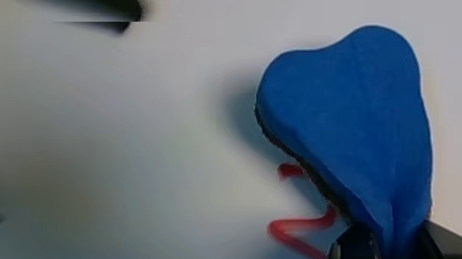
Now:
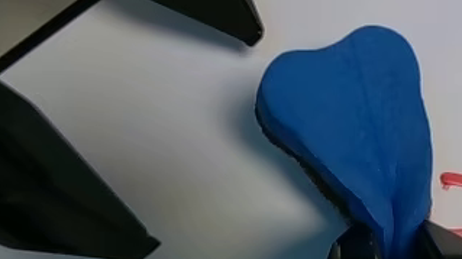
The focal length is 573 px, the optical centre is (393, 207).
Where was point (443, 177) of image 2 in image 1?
hidden
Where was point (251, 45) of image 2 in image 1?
[132, 19]
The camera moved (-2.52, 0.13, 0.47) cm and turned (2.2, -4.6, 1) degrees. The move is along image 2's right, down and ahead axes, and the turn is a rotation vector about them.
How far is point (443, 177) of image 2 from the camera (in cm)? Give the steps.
In image 1: hidden, so can't triangulate
Estimated depth ~ 18.4 cm
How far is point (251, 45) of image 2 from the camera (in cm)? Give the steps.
In image 1: (132, 19)
Lens distortion: small
Without the rotation = (132, 19) rotated by (-2.2, 4.6, -1) degrees = (185, 53)
Disparity in x = 185 - 251 = -66 px
Pixels from centre = 185 - 393 = -208 px
Depth = (focal length * move right - pixels from centre * move ahead) / disparity = (573 * (-2.52) - (-208) * 0.47) / (-66) = (-1443.96 - (-97.76)) / (-66) = -1346.2 / (-66) = 20.4 cm
